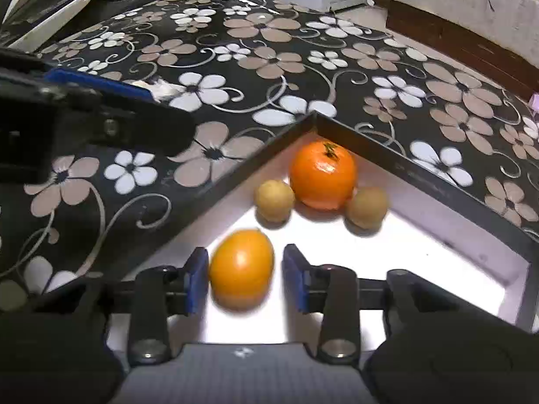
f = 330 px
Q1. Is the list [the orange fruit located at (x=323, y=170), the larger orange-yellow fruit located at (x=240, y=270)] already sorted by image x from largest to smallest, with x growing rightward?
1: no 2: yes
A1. 2

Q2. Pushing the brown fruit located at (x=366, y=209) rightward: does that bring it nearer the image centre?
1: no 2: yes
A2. 1

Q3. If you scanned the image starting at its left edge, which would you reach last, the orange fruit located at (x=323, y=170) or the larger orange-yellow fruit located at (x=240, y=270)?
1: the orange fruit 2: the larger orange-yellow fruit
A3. 1

